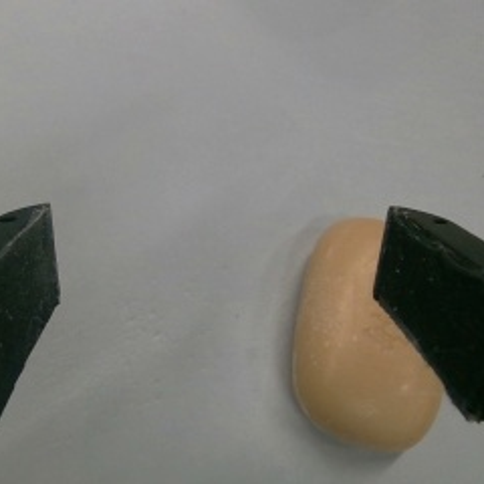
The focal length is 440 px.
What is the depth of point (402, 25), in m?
0.274
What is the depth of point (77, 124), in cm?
21.6
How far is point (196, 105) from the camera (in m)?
0.229
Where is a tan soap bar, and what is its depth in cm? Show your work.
Pixel: (370, 390)
Edge pixels: (317, 248), (391, 450)
Span in pixels = sqrt((391 - 317)^2 + (450 - 248)^2) = 215 px
Actual span: about 7.9 cm
Distance = focal length * actual span / span in pixels = 440 * 7.9 / 215 = 16.2 cm
